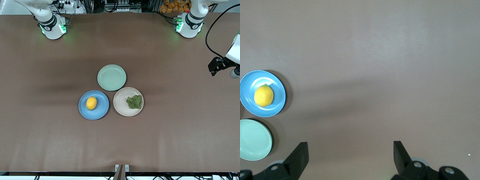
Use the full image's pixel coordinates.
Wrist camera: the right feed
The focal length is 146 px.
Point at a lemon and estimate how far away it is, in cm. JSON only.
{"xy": [263, 95], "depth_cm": 55.8}
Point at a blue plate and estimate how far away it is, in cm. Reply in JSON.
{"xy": [278, 103], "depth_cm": 61.4}
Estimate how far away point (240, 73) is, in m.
0.61
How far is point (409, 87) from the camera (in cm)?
58.2
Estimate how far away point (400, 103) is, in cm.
59.6
